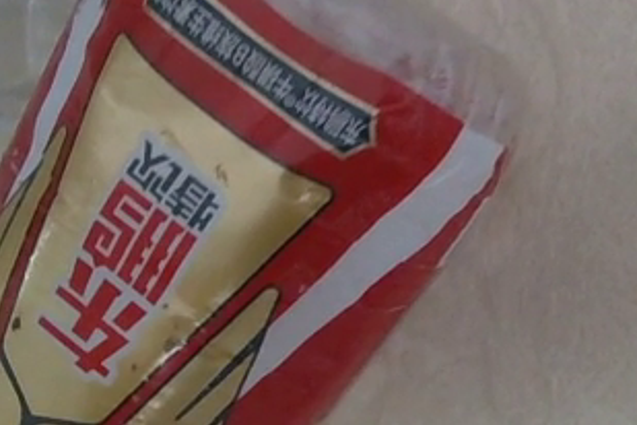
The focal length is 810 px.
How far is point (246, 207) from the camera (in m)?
0.092
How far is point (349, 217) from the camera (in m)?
0.093
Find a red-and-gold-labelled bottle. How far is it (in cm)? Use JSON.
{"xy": [200, 343], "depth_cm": 9.6}
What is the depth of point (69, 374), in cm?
9.8
